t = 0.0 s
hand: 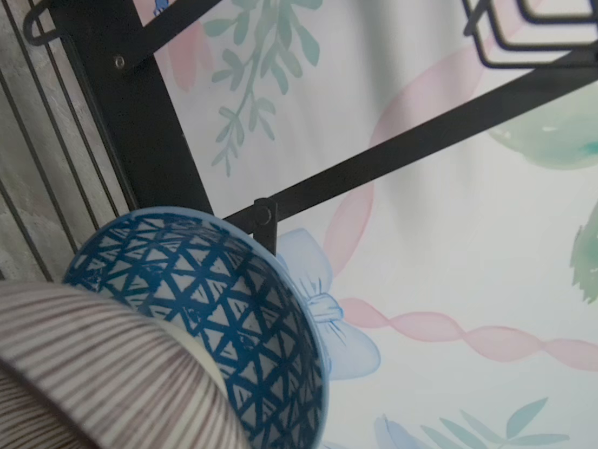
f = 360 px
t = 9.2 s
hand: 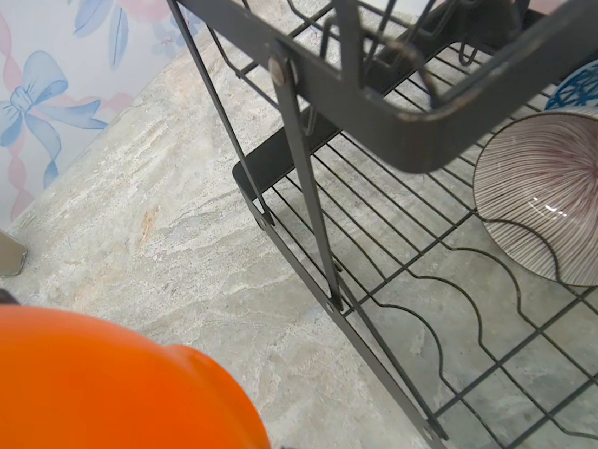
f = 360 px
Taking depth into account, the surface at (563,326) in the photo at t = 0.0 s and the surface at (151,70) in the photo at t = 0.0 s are 32.1 cm apart.
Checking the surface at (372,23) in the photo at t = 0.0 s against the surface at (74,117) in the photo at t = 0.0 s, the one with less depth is the surface at (74,117) in the photo at t = 0.0 s.
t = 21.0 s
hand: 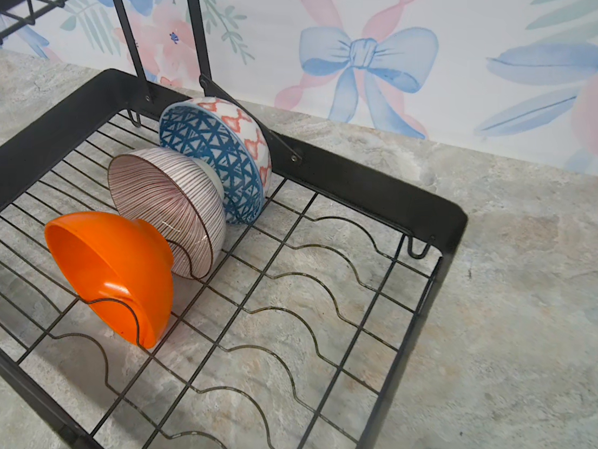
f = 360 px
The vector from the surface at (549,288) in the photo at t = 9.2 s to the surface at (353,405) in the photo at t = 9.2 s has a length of 16.8 cm.
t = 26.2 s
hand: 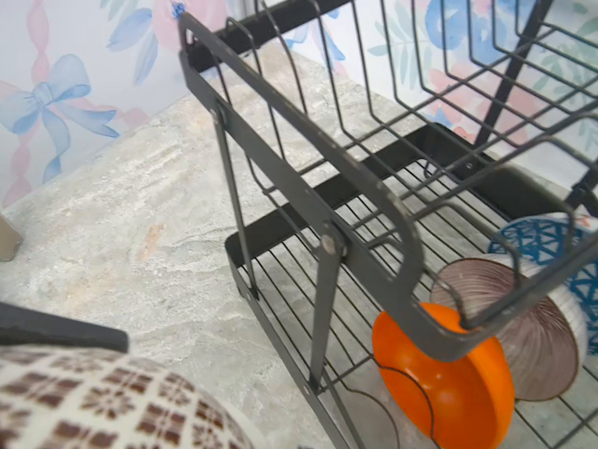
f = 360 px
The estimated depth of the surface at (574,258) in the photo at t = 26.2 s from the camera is 12.8 cm.
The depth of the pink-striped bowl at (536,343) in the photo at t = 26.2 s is 29.5 cm.
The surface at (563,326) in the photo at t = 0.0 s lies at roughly 28.9 cm from the camera.
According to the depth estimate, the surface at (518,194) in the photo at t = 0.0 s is 26.4 cm from the camera.
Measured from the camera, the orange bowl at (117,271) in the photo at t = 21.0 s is 21.3 cm away.
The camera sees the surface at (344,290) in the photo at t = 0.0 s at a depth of 30.1 cm.
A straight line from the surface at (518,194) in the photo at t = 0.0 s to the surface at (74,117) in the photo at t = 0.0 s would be 27.7 cm long.
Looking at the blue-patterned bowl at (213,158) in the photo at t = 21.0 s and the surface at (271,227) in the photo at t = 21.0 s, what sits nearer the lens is the blue-patterned bowl at (213,158) in the photo at t = 21.0 s.
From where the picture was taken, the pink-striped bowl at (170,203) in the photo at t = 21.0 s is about 33.1 cm away.
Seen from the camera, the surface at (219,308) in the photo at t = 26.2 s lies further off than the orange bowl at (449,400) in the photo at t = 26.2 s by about 9.2 cm.
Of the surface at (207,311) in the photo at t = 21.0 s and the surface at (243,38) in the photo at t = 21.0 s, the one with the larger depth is the surface at (243,38) in the photo at t = 21.0 s.
